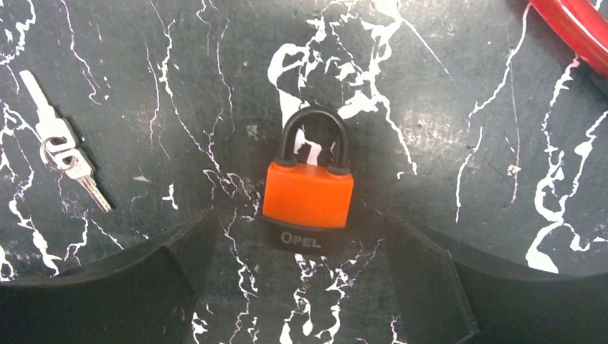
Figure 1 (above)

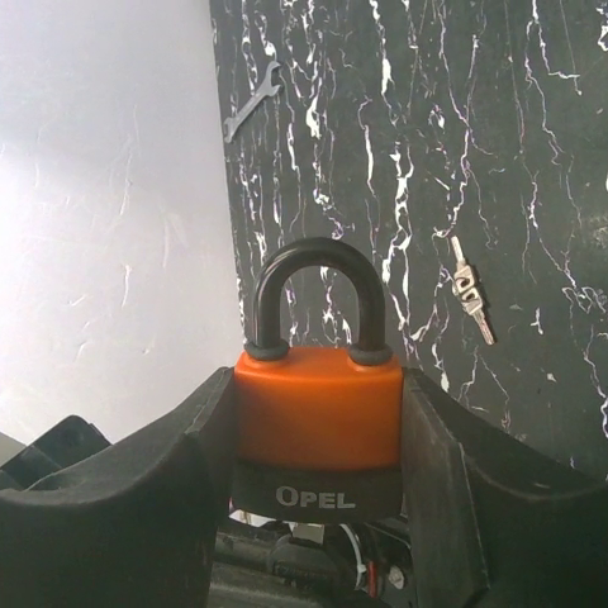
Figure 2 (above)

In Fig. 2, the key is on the right.
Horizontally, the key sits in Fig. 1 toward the left.
